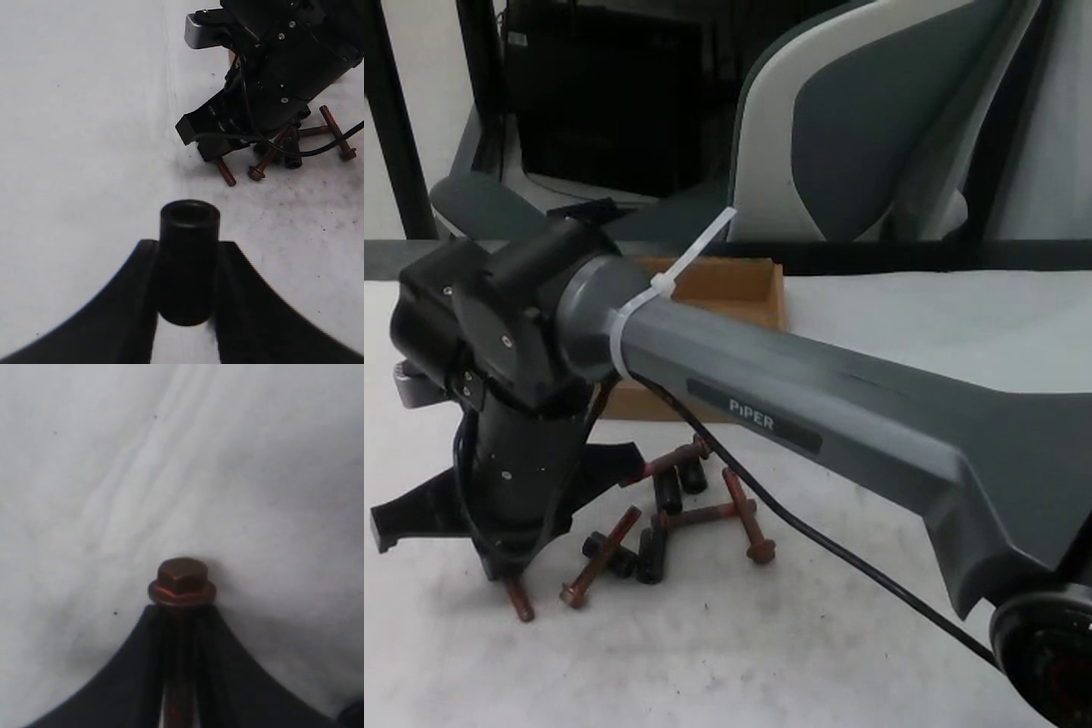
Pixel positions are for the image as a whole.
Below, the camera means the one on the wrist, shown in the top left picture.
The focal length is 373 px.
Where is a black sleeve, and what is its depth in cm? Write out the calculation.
Position in the image: (190, 265)
Edges: (181, 325), (192, 200)
Size in pixels = sqrt((192 - 181)^2 + (325 - 200)^2) = 125 px
Actual size: about 3.7 cm
Depth = focal length * actual size / size in pixels = 373 * 3.7 / 125 = 11.0 cm
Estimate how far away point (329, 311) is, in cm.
35.4
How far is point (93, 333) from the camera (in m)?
0.067
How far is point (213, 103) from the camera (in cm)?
32.4
